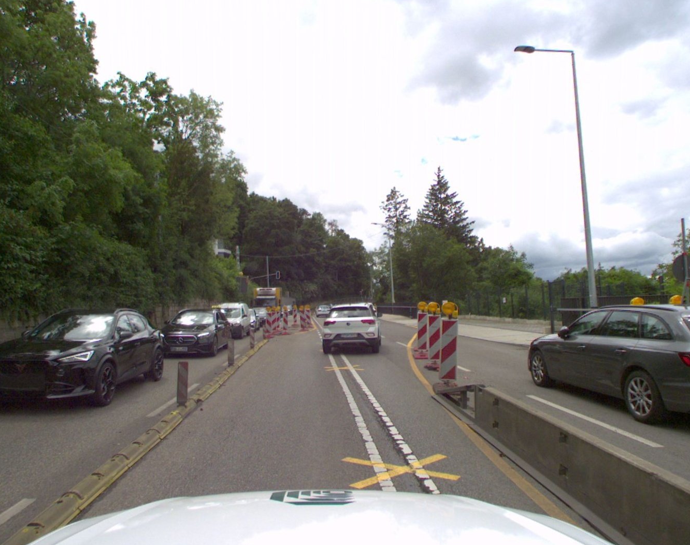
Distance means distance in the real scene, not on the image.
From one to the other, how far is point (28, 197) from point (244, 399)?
916cm

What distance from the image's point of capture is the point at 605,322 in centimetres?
746

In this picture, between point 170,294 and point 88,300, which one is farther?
point 170,294

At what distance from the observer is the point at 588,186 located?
725 inches

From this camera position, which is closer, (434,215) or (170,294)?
(170,294)

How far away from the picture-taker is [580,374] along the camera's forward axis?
25.7ft

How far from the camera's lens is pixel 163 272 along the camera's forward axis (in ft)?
83.2

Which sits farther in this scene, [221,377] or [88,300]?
[88,300]

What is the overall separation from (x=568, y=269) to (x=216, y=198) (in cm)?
2337

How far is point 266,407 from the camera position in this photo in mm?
7377

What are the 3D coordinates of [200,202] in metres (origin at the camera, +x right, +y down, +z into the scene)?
(-9.40, -4.38, 31.68)

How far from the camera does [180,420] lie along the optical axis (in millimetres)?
6423

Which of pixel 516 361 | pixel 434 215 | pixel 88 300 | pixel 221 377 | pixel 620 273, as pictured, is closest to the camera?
pixel 221 377

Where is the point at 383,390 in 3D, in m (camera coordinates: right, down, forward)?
(0.64, 2.10, 8.98)

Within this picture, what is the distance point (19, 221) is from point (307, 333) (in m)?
18.2

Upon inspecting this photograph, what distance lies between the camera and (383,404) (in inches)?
297

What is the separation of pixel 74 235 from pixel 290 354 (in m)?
7.18

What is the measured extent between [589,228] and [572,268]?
1599cm

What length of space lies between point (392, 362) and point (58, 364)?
8154mm

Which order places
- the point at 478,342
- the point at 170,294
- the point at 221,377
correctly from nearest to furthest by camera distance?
the point at 221,377
the point at 478,342
the point at 170,294

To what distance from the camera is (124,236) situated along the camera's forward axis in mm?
21075

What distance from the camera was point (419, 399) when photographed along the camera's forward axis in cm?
810

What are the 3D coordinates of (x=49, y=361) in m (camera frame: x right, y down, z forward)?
(-4.14, 1.23, 6.63)
